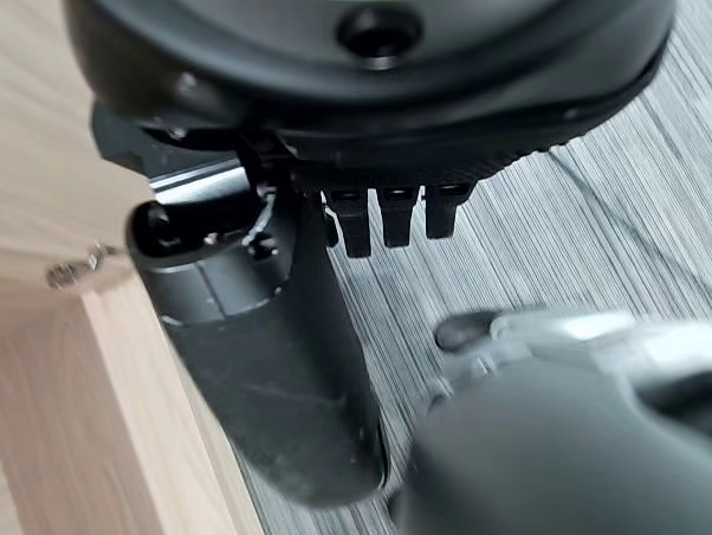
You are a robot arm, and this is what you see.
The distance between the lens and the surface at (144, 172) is 61 mm.
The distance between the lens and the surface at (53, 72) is 174 mm.
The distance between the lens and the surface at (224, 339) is 69 mm.
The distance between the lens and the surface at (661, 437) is 59 mm.
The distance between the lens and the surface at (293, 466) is 95 mm.
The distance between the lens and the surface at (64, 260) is 294 mm.
